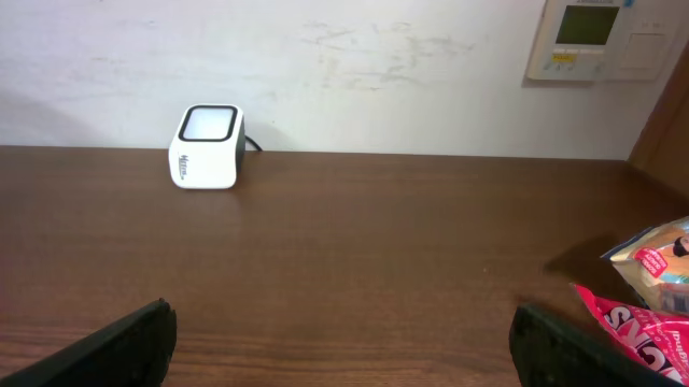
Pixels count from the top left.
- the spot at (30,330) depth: 28.4 centimetres.
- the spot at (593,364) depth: 6.4 centimetres.
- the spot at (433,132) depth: 62.3 centimetres.
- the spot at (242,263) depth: 36.3 centimetres.
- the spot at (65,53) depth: 54.3 centimetres.
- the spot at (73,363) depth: 6.1 centimetres.
